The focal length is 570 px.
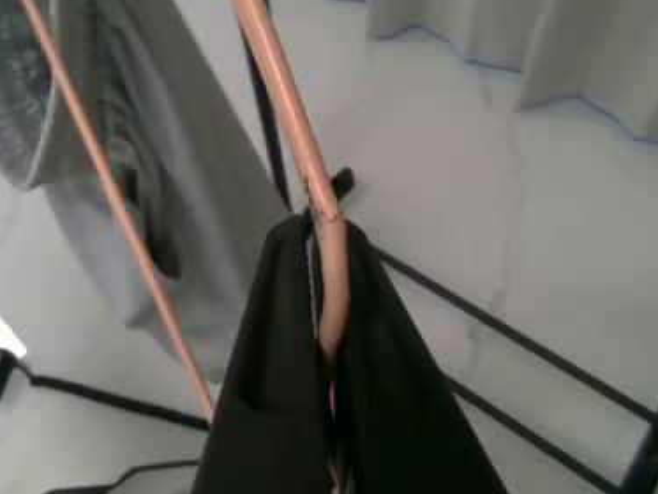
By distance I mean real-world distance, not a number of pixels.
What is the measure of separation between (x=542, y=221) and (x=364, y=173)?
0.37m

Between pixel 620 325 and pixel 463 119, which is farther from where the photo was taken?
pixel 463 119

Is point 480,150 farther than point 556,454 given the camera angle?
Yes

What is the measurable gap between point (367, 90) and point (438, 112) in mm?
176

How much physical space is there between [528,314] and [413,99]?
57.1 cm

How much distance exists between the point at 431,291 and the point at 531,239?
0.24 meters

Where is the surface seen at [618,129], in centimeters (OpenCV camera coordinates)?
(62.1, -25.6, 131.0)

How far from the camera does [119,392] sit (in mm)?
1034

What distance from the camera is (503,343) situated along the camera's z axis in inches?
42.24

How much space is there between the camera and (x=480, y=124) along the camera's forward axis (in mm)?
1329

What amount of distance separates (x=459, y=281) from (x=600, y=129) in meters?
0.50

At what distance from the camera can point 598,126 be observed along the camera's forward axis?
132.0 centimetres

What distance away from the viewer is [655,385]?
3.398 feet

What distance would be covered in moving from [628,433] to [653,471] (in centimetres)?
7.6

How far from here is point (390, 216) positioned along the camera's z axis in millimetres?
1213

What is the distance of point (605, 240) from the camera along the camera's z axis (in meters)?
1.18

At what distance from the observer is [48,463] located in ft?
3.18

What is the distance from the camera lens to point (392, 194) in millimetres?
1241

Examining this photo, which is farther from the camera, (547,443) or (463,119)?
(463,119)

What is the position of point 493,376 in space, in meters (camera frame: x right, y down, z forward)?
(0.284, 0.229, 1.044)

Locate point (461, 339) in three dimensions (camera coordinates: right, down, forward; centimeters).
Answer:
(23.6, 16.9, 107.8)
